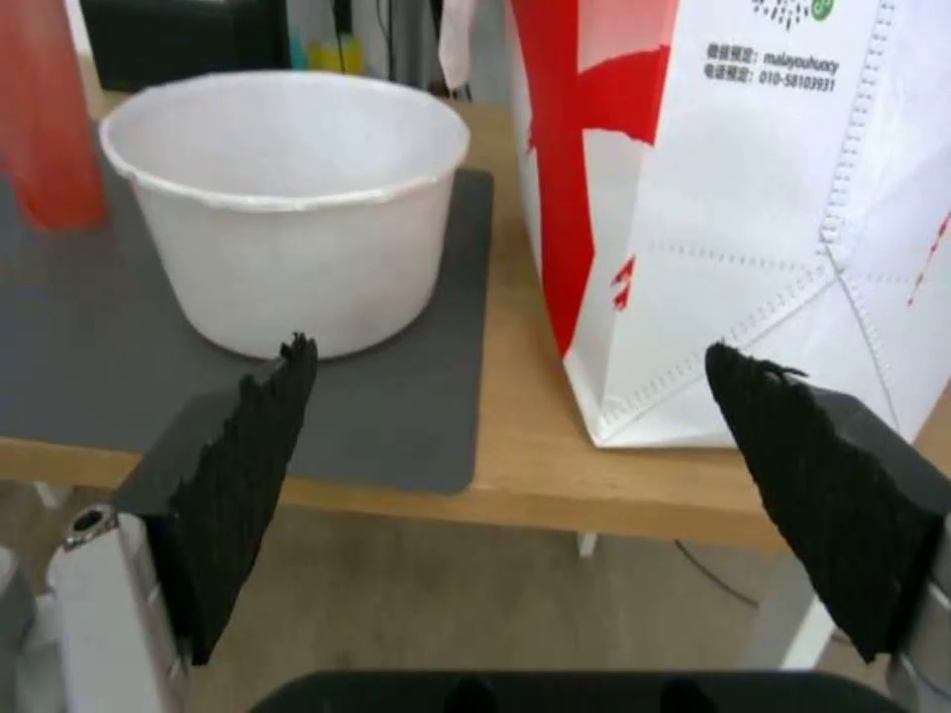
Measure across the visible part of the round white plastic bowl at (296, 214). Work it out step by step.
Real span ~ 17.6 cm
Opposite edges: (144, 214), (447, 214)
Span in pixels = 447 - 144 = 303 px
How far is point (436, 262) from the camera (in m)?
0.348
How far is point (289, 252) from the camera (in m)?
0.260
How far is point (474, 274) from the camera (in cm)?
41.1
